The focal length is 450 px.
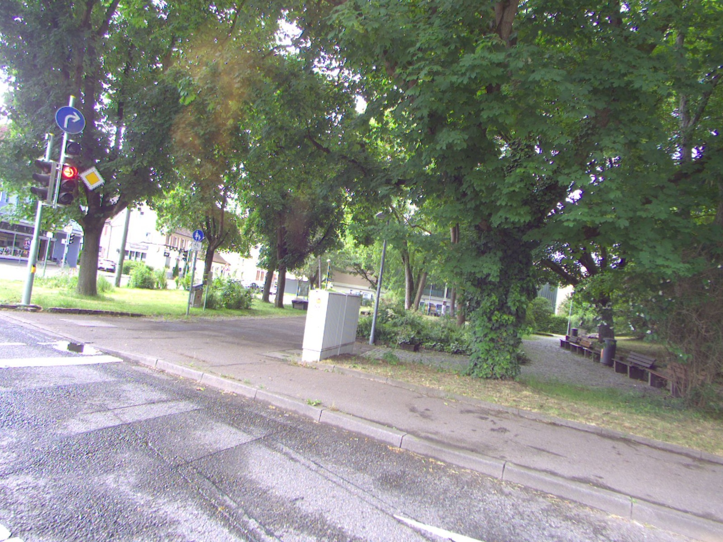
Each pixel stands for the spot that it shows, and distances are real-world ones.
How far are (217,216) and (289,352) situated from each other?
2381 cm

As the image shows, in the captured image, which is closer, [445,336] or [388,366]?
[388,366]

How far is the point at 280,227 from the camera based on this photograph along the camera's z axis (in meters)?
22.6

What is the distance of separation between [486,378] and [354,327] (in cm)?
314

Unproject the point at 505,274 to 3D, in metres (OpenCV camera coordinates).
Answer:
(2.74, 0.08, 8.58)

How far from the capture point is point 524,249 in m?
8.57

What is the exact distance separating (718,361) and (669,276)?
1.88m

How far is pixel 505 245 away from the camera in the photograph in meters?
8.39

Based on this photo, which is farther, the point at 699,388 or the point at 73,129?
the point at 73,129

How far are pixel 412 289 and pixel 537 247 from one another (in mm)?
34860

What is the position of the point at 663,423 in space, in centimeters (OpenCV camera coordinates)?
(447, 218, 667)

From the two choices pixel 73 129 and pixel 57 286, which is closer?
pixel 73 129

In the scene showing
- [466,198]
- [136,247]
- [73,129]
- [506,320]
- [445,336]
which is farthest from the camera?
[136,247]

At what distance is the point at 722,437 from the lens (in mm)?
6371

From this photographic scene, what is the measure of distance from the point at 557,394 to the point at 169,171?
12398mm

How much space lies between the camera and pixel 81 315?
11054mm

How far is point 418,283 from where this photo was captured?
142ft

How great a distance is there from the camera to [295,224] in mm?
25173

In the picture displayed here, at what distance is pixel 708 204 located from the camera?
6712mm

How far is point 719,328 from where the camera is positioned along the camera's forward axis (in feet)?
24.0

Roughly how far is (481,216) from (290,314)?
1802 centimetres

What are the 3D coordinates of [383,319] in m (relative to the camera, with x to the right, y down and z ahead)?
(0.79, 1.71, 16.42)

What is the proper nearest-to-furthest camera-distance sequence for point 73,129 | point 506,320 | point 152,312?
point 506,320
point 73,129
point 152,312
